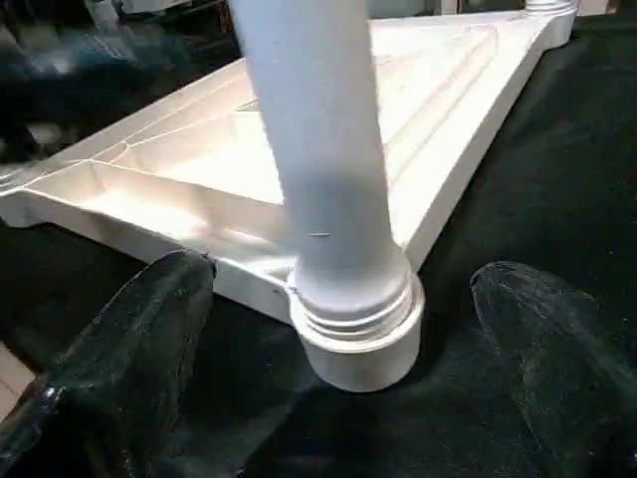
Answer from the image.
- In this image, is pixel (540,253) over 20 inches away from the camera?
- No.
